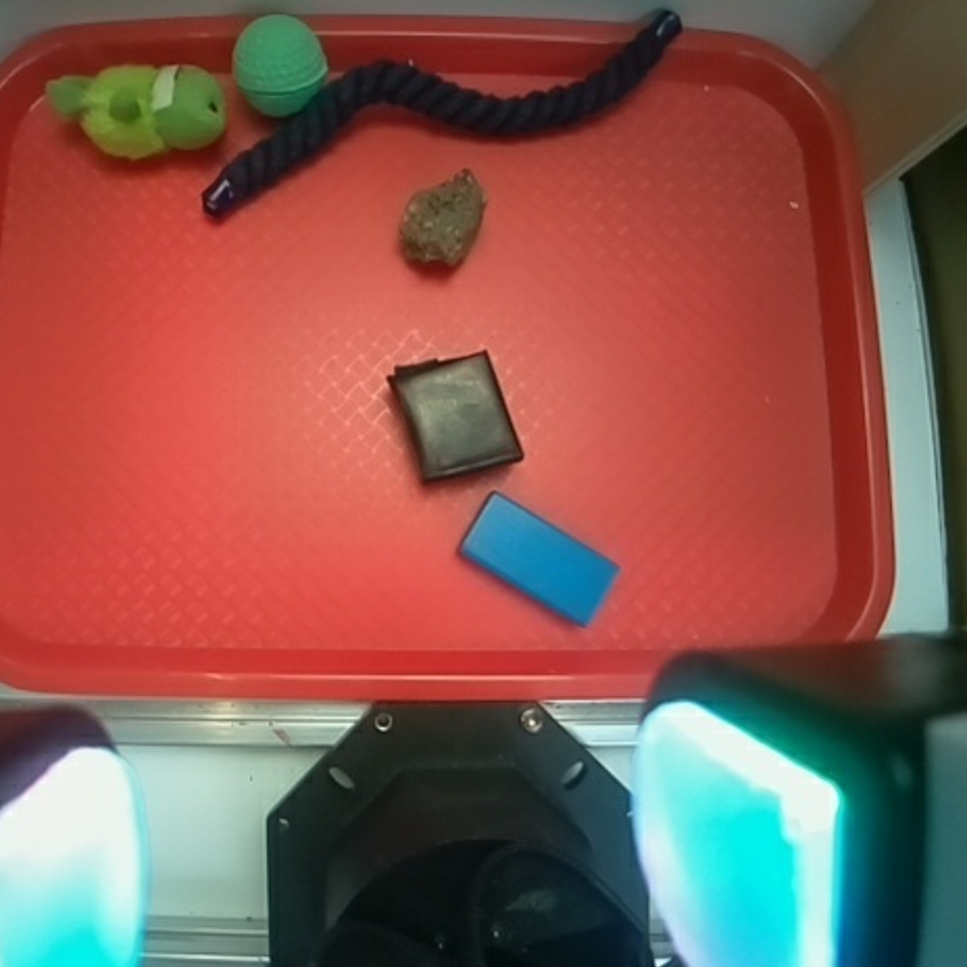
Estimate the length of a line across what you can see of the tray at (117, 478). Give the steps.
Physical size ≈ 25.2 cm
Endpoints: (406, 697), (416, 120)
Size in pixels = sqrt((416 - 406)^2 + (697 - 120)^2) = 577 px
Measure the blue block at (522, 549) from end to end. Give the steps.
Physical size ≈ 6.2 cm
Endpoints: (475, 521), (604, 599)
Size in pixels = sqrt((604 - 475)^2 + (599 - 521)^2) = 151 px
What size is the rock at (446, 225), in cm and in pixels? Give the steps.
Physical size ≈ 4.0 cm
Endpoints: (400, 247), (487, 206)
Size in pixels = sqrt((487 - 400)^2 + (247 - 206)^2) = 96 px
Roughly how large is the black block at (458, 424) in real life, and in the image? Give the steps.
Physical size ≈ 4.7 cm
Endpoints: (437, 360), (473, 469)
Size in pixels = sqrt((473 - 437)^2 + (469 - 360)^2) = 115 px
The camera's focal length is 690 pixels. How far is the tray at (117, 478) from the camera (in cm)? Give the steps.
Distance from the camera = focal length * physical size / size in pixels = 690 * 25.2 / 577 = 30.1 cm
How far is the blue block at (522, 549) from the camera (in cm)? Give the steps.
Distance from the camera = focal length * physical size / size in pixels = 690 * 6.2 / 151 = 28.3 cm
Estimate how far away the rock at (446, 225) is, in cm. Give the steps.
Distance from the camera = focal length * physical size / size in pixels = 690 * 4.0 / 96 = 28.8 cm
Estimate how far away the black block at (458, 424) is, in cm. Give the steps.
Distance from the camera = focal length * physical size / size in pixels = 690 * 4.7 / 115 = 28.2 cm
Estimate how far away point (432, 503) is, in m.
0.291
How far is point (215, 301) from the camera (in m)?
0.296
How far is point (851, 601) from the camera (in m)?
0.283
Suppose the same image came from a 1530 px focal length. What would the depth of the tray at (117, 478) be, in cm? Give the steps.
Distance from the camera = focal length * physical size / size in pixels = 1530 * 25.2 / 577 = 66.8 cm
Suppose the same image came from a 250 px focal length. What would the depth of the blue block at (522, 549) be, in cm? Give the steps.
Distance from the camera = focal length * physical size / size in pixels = 250 * 6.2 / 151 = 10.3 cm
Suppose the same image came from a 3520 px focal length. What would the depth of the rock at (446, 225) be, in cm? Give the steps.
Distance from the camera = focal length * physical size / size in pixels = 3520 * 4.0 / 96 = 146.7 cm
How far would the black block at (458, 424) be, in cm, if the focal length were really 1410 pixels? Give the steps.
Distance from the camera = focal length * physical size / size in pixels = 1410 * 4.7 / 115 = 57.6 cm
